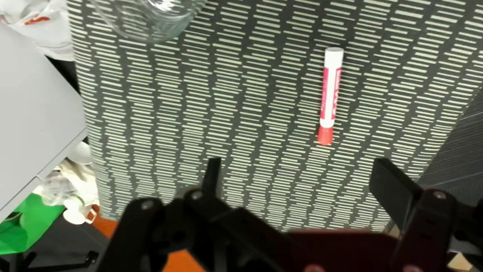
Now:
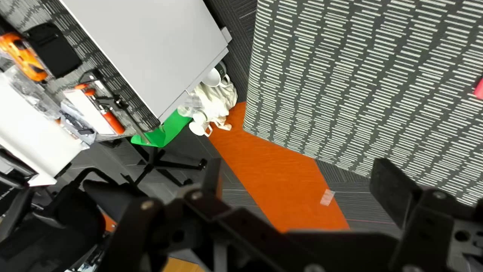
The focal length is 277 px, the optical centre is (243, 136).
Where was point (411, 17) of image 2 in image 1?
[241, 74]
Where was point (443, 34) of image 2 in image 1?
[275, 87]
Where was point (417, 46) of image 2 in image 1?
[256, 101]
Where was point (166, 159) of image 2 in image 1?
[40, 263]
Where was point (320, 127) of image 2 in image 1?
hidden
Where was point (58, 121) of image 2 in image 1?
out of view
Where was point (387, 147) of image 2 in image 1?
[262, 206]
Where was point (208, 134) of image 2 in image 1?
[91, 220]
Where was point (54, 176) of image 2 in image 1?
out of view
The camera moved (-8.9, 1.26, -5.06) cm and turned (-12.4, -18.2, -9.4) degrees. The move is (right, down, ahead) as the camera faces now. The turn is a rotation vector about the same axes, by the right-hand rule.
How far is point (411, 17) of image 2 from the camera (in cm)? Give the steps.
Match in image 1: (241, 74)
Lens distortion: small
Corrected for the turn = (241, 74) rotated by (12.4, 18.2, 9.4) degrees = (353, 9)
Parallax in x = 353 - 411 = -58 px
Pixels from centre = 353 - 243 = 110 px
Depth = (focal length * move right - pixels from centre * move ahead) / parallax = (277 * (-8.9) - 110 * (-5.06)) / (-58) = (-2465.3 - (-556.6)) / (-58) = -1908.7 / (-58) = 32.9 cm
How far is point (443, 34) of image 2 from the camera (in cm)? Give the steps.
Match in image 1: (275, 87)
Lens distortion: small
Corrected for the turn = (275, 87) rotated by (12.4, 18.2, 9.4) degrees = (391, 28)
Parallax in x = 391 - 443 = -52 px
Pixels from centre = 391 - 243 = 148 px
Depth = (focal length * move right - pixels from centre * move ahead) / parallax = (277 * (-8.9) - 148 * (-5.06)) / (-52) = (-2465.3 - (-748.88)) / (-52) = -1716.42 / (-52) = 33.0 cm
